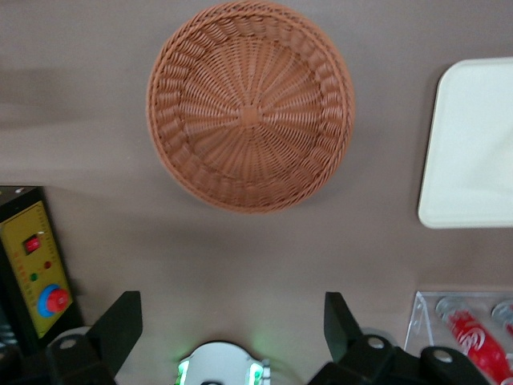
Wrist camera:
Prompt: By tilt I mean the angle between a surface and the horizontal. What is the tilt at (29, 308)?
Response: 81°

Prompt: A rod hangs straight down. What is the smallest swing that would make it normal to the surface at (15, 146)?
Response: 0°

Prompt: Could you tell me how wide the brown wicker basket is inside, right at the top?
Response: 27.3cm

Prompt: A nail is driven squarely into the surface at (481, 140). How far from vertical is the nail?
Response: 0°

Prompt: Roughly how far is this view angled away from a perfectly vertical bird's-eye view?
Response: 22°

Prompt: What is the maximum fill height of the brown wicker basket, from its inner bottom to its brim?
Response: 4.7cm

